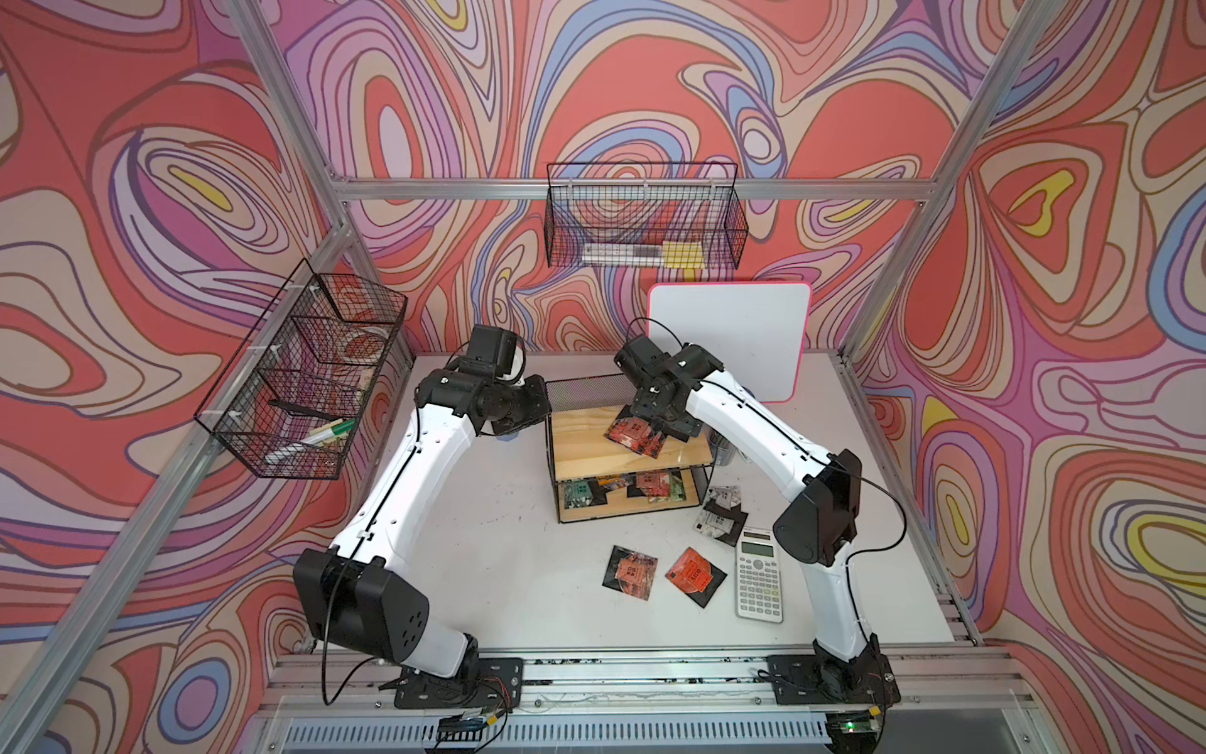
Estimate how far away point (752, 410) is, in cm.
57.1
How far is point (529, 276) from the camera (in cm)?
108.8
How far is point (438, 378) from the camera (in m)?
0.546
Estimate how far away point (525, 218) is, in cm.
98.2
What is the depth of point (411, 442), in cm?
49.1
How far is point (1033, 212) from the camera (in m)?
0.712
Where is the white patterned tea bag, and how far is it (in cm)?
(722, 516), 92.2 cm
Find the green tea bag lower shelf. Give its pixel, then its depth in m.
(578, 493), 0.946 m
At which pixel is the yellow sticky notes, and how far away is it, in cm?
(675, 250), 92.4 cm
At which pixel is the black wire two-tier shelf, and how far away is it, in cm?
(595, 473), 82.2 cm
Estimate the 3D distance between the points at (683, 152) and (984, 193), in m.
0.538
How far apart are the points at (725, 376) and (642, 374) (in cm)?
12.2
